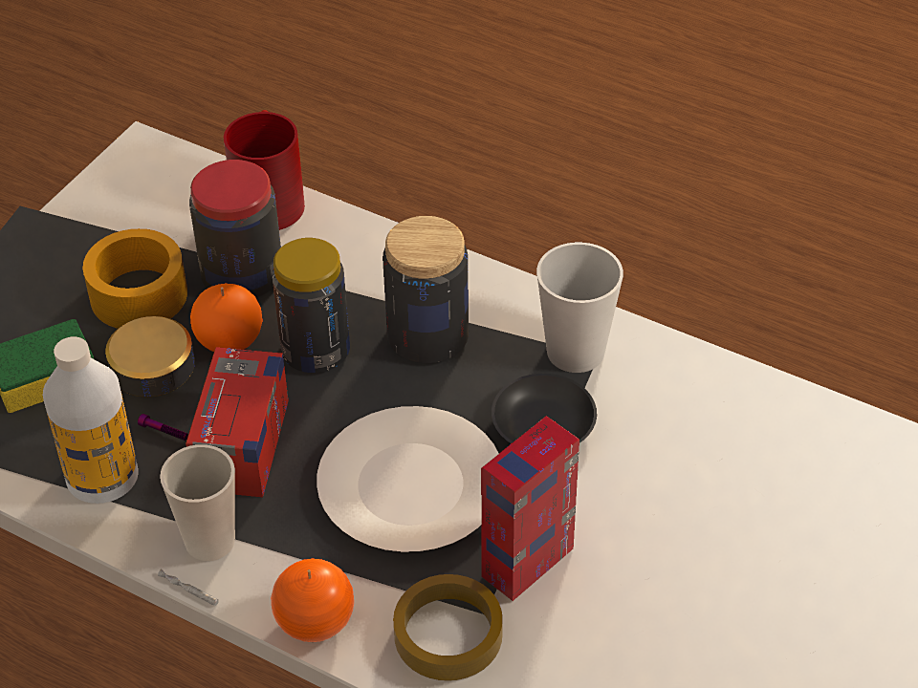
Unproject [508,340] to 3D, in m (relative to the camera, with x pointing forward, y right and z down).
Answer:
(1.833, 0.050, -0.003)

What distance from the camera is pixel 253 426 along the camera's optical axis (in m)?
1.666

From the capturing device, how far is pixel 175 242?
76.39 inches

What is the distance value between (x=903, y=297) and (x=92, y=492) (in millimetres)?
1739

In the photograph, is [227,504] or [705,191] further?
[705,191]

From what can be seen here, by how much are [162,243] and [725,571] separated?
67.3cm

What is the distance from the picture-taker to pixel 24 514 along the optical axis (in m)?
1.688

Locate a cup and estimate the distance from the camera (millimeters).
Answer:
(578, 320), 1734 millimeters

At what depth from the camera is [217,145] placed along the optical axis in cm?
331.3

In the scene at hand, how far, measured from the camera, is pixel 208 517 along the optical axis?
1591 millimetres

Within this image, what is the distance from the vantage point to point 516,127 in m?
3.338

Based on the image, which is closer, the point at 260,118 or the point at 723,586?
the point at 723,586

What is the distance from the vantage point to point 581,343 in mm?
1763

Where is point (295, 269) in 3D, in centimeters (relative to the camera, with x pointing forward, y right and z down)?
(172.1, -15.6, -7.1)

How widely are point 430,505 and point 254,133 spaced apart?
0.499 m

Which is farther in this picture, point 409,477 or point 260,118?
point 260,118

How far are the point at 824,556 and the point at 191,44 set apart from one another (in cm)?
220.6

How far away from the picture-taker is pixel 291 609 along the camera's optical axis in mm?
1545
